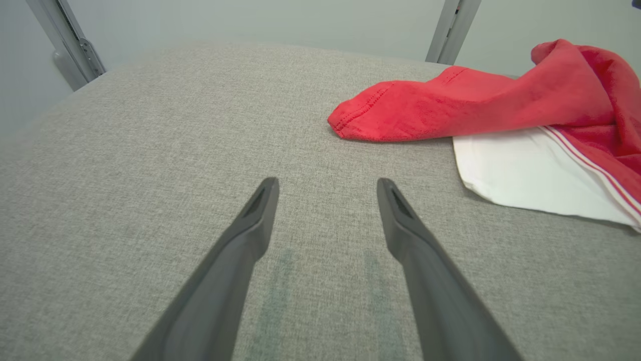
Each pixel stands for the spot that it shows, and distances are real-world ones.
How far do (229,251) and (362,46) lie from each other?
2.149 feet

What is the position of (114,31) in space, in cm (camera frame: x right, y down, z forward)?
(-57.4, -38.2, 63.7)

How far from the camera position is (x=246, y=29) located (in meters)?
0.613

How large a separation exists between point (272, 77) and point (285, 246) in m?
0.200

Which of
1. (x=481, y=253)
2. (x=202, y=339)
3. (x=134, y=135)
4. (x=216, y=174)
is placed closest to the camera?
(x=202, y=339)

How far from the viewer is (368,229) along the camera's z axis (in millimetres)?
151

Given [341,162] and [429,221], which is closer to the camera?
[429,221]

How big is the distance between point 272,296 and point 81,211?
0.447 feet

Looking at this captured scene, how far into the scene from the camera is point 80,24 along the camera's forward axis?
625 millimetres

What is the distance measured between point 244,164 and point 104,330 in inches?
4.63

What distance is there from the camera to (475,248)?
146 mm

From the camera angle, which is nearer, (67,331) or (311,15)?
(67,331)

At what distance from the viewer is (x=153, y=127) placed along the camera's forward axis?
0.204 m

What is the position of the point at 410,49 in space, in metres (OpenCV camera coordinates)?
(0.222, -0.305, 0.613)

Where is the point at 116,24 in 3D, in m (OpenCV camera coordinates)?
(-0.557, -0.392, 0.625)

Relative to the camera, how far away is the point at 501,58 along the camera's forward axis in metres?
0.602

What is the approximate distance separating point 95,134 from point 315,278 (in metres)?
0.219

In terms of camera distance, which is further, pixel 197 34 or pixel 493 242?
pixel 197 34

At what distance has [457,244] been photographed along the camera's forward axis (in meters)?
0.147

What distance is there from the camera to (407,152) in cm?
19.8

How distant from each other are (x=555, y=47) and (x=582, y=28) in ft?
1.717

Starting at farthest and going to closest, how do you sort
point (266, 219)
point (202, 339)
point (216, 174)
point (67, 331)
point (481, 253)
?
1. point (216, 174)
2. point (481, 253)
3. point (67, 331)
4. point (266, 219)
5. point (202, 339)

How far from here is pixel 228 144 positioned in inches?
7.58
